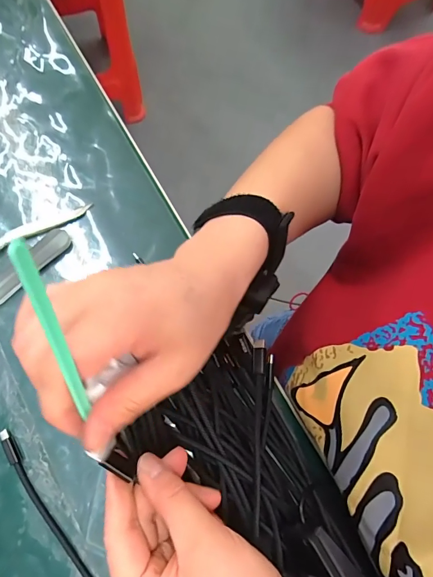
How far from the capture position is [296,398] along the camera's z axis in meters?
0.271

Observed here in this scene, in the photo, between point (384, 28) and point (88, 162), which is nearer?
point (88, 162)

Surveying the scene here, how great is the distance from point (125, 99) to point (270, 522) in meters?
1.417

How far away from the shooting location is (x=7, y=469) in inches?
9.31

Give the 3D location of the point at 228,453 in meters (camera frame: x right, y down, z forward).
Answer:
(0.007, 0.113, 0.239)

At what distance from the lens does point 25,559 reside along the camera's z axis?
218 mm

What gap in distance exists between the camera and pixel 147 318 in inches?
5.79

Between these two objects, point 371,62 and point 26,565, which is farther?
point 371,62

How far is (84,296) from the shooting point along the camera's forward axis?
0.494 ft

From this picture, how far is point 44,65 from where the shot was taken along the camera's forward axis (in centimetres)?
36.3

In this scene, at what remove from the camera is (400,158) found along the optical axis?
23.2 cm

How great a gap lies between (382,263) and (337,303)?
5.6 centimetres

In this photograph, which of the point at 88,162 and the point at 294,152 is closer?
the point at 294,152

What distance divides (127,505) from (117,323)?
0.096 meters

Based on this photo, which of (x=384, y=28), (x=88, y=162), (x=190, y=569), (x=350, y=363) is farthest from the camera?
(x=384, y=28)

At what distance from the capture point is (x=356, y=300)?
0.292m

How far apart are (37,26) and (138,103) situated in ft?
3.441

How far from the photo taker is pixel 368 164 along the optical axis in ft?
0.837

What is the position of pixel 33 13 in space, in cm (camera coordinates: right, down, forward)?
(-19.5, -28.3, 39.6)

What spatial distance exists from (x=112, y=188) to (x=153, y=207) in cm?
4.2

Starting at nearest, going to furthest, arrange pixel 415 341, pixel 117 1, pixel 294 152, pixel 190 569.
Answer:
pixel 190 569 → pixel 415 341 → pixel 294 152 → pixel 117 1

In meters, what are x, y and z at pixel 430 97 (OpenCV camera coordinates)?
(0.106, -0.095, 0.220)

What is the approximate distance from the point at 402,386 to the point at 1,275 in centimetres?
29.3
